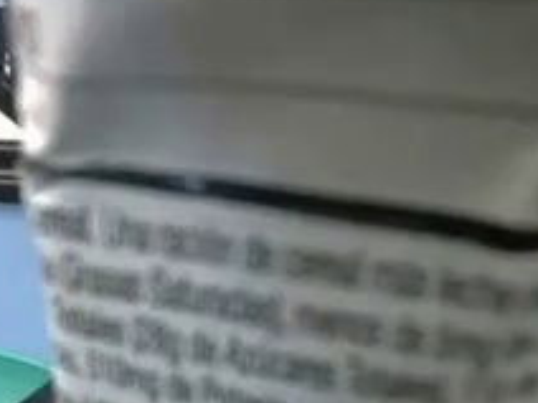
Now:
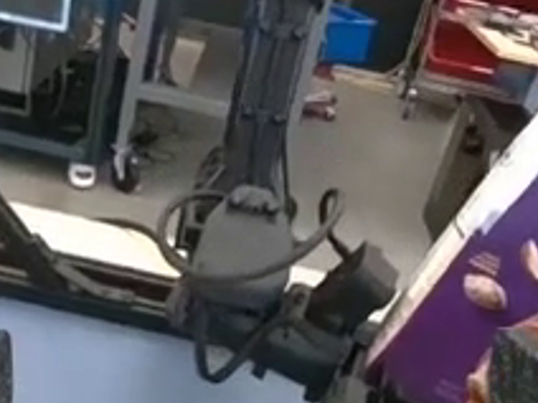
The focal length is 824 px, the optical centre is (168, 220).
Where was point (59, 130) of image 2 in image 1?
hidden
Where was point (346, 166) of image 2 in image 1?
out of view
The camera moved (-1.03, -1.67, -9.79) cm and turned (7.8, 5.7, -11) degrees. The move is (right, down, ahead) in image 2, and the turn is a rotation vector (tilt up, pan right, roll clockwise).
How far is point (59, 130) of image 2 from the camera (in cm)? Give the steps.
Same point in image 1: hidden, so can't triangulate
Estimated depth ≈ 311.5 cm
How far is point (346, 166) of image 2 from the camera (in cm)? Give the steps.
Same point in image 1: out of view, so can't triangulate
Estimated depth ≈ 355.7 cm
